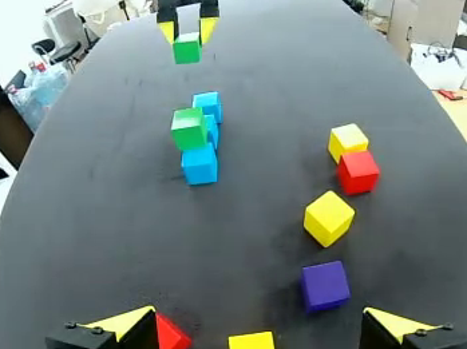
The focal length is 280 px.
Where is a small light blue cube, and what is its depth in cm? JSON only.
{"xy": [198, 162], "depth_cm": 26.5}
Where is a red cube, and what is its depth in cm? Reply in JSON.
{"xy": [356, 170], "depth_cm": 24.7}
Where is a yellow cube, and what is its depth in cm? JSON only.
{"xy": [329, 215], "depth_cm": 22.4}
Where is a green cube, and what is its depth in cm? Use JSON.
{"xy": [186, 126], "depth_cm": 25.1}
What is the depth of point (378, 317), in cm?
9.2
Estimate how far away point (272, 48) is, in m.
0.440
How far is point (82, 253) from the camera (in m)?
0.253
